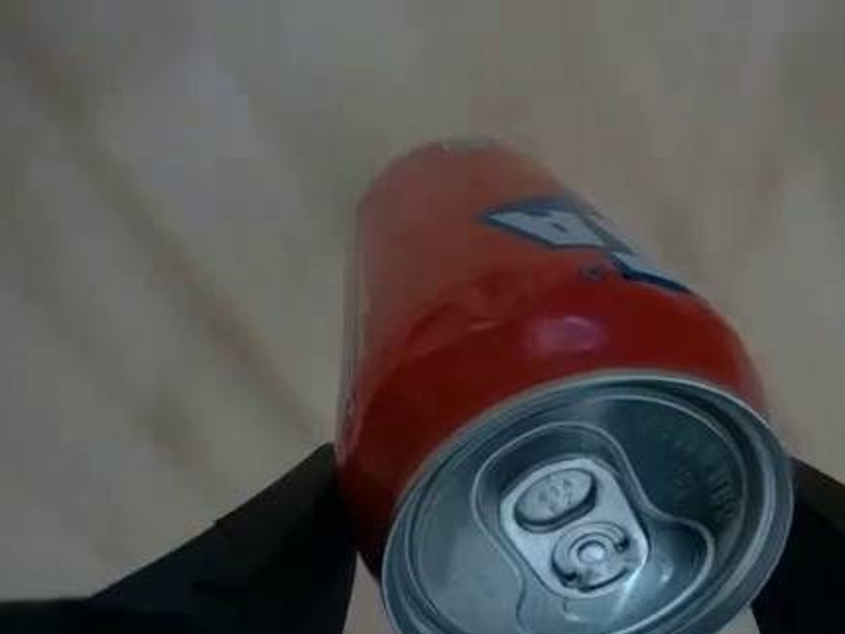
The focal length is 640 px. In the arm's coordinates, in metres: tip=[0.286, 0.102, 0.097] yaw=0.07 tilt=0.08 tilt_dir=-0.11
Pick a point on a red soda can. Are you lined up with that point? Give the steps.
Red soda can: pixel (509, 394)
Where the gripper would land: (533, 466)
Error right in the image ≈ -0.010 m
Error up in the image ≈ 0.030 m
Image right, in the arm's axes = (cos(yaw), sin(yaw)) = (cos(0.07), sin(0.07)) = (0.998, 0.070)
Image up, in the arm's axes = (-sin(yaw), cos(yaw)) = (-0.070, 0.998)
Move = error right · image right + error up · image up = -0.010 · (0.998, 0.070) + 0.030 · (-0.070, 0.998) = (-0.012, 0.029) m
New position = tip + move = (0.286, 0.102) + (-0.012, 0.029) = (0.274, 0.131) m
Length of the move = √((-0.012)² + 0.029²) = 0.031 m
Lined up (within 0.02 m)? 0.031 ≥ 0.02, so no
